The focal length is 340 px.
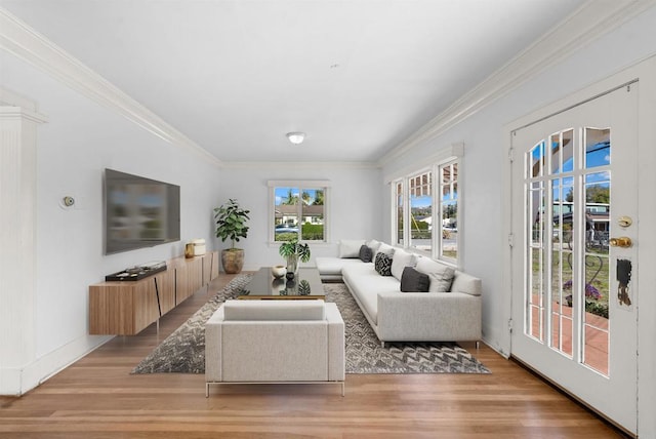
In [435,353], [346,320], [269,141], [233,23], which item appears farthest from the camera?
[269,141]

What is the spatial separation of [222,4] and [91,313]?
2.88m

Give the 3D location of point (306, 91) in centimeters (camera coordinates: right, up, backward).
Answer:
(-21, 128, -341)

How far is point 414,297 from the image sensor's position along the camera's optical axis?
10.5ft

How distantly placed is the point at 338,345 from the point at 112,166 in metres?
2.97

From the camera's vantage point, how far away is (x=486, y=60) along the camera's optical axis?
2.74 m

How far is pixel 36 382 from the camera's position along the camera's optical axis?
101 inches

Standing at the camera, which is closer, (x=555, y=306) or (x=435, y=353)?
(x=555, y=306)

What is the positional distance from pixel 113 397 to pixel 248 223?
547 centimetres

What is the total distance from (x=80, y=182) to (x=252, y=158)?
14.1ft

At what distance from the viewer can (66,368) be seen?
2842mm

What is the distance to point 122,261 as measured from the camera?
147 inches

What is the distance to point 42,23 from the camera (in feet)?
7.34

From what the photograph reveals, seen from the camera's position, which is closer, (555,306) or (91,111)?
(555,306)

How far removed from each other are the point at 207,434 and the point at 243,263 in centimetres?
569

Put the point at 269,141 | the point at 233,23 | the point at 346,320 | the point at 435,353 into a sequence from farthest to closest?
the point at 269,141, the point at 346,320, the point at 435,353, the point at 233,23

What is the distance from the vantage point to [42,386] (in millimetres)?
2570

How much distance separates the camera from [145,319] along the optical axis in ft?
10.9

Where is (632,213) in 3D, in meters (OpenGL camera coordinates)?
(1.71, 0.03, -1.90)

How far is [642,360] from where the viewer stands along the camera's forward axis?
184 cm

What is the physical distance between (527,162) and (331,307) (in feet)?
6.60

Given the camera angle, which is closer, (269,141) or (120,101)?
(120,101)

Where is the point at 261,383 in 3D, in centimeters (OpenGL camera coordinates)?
(-47, -116, -241)
